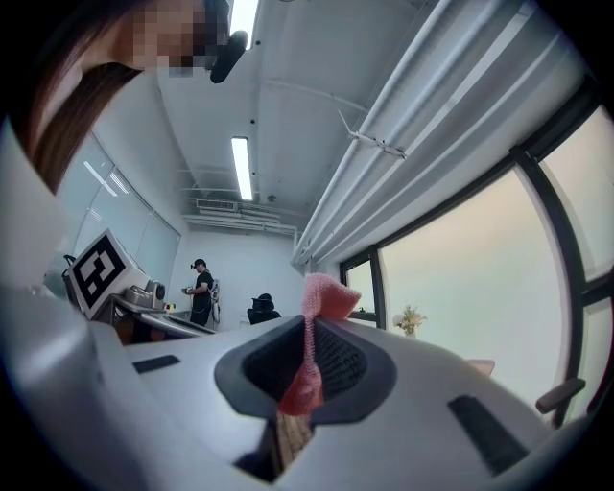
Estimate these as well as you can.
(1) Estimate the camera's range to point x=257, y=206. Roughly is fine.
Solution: 3.2 meters.
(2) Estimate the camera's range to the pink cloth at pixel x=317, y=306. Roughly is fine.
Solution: 0.1 meters.
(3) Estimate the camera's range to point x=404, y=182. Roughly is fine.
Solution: 1.0 meters.
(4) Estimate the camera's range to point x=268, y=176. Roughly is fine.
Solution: 2.6 meters.
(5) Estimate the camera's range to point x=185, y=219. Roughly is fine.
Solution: 2.8 meters.
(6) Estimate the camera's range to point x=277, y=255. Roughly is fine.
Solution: 3.5 meters.
